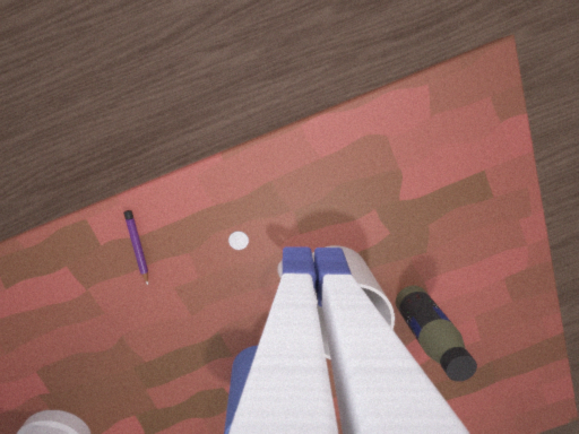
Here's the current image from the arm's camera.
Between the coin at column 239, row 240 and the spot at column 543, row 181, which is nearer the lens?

The coin at column 239, row 240 is closer.

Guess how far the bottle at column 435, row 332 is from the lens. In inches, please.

Approximately 15 inches.

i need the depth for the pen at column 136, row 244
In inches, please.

It's about 16 inches away.

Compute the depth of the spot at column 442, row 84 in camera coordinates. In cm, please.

About 38 centimetres.

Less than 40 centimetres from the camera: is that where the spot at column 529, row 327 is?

no

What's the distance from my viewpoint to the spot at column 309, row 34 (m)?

About 1.00 metres from the camera.

